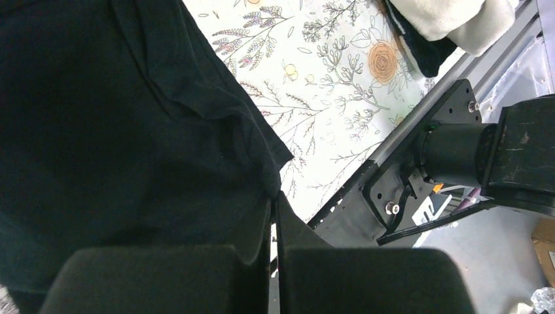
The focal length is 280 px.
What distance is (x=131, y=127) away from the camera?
0.570ft

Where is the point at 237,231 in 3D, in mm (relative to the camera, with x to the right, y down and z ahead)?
(-13, 23, 91)

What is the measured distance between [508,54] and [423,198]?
0.847 ft

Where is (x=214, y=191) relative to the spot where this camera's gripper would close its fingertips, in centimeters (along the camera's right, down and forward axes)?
(-4.3, 0.4, 5.0)

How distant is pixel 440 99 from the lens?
0.320 m

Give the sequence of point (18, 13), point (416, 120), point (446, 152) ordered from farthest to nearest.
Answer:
point (416, 120), point (446, 152), point (18, 13)

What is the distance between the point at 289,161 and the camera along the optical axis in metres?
0.237

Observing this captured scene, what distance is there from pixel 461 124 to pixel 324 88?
14.7 centimetres

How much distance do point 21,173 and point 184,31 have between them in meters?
0.123

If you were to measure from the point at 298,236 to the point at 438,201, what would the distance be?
317 mm

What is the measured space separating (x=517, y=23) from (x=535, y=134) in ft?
0.968

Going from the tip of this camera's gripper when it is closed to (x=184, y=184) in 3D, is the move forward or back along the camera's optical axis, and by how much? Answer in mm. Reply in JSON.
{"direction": "forward", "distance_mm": 41}

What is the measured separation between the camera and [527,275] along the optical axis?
47.4 centimetres

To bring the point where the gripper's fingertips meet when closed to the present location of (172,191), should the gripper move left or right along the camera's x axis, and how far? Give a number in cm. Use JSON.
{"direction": "left", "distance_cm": 6.9}

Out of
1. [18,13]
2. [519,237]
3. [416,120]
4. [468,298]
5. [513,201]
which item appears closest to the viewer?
[468,298]

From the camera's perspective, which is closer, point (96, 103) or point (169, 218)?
point (96, 103)

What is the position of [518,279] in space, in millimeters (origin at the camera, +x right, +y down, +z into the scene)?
(396, 196, 460)

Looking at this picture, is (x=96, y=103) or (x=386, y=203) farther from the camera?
(x=386, y=203)

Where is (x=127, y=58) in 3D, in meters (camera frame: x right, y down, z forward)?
(-0.093, -0.062, 0.171)

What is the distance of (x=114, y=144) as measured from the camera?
17.1 cm

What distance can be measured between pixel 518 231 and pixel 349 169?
0.379m

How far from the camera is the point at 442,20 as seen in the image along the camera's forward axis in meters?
0.258

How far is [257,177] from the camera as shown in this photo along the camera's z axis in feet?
0.684

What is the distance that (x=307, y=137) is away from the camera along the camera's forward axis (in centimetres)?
24.3

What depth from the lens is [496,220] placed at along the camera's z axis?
40.8 centimetres

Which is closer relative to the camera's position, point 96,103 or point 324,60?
point 96,103

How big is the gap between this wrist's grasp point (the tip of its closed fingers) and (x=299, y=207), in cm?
10.1
